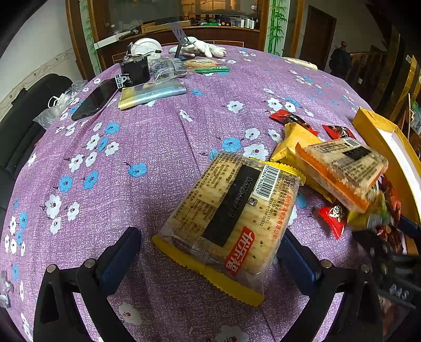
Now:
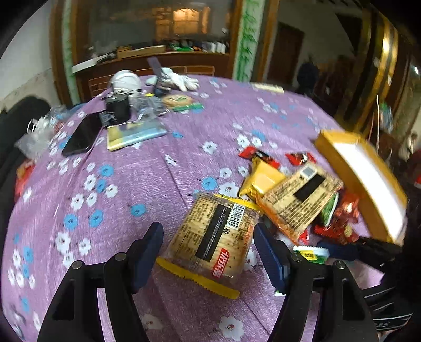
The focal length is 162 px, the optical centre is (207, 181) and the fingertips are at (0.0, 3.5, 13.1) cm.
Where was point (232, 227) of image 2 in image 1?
[261, 196]
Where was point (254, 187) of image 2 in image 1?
[291, 151]
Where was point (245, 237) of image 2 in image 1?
[280, 212]
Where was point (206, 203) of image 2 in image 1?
[226, 163]
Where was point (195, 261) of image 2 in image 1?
[201, 244]
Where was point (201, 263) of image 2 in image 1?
[211, 248]
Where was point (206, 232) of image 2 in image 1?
[223, 202]
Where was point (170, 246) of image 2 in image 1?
[170, 220]
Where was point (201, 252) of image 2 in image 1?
[212, 232]
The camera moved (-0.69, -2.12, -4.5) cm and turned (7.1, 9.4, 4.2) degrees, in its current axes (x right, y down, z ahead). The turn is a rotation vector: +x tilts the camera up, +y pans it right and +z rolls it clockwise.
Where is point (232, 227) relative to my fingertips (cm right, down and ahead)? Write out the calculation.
Same point in image 1: (261, 196)
Lens distortion: small
Corrected for the turn = (261, 196) rotated by (-7.1, -9.4, -4.2) degrees = (235, 213)
Disparity in y = 213 − 227 = -14 px
Pixels from centre = 213 − 181 = 32 px
Depth = (focal length × move down − pixels from centre × move ahead) / disparity = (162 × (-2.12) − 32 × (-4.5)) / (-14) = (-343.44 − (-144)) / (-14) = -199.44 / (-14) = 14.2 cm
Right of the camera = (x − centre x) × depth / focal length = (232 − 207) × 14.2 / 162 = 2.2 cm
Down from the camera = (y − centre y) × depth / focal length = (227 − 181) × 14.2 / 162 = 4.0 cm
From the fingertips = (right, down, depth) − fingertips = (2.2, 4.0, 14.2) − (0.0, 3.5, 13.1) = (2.2, 0.5, 1.1) cm
Between the fingers? maybe
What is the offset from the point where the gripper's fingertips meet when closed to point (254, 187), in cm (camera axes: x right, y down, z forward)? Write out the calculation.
Same point in image 1: (291, 151)
Lens distortion: too large to triangulate
Depth by eye ≈ 18.2 cm
Right of the camera = (x − centre x) × depth / focal length = (254 − 207) × 18.2 / 162 = 5.3 cm
Down from the camera = (y − centre y) × depth / focal length = (187 − 181) × 18.2 / 162 = 0.7 cm
From the fingertips = (right, down, depth) − fingertips = (5.3, 0.7, 18.2) − (0.0, 3.5, 13.1) = (5.3, -2.8, 5.1) cm
Between the fingers? no
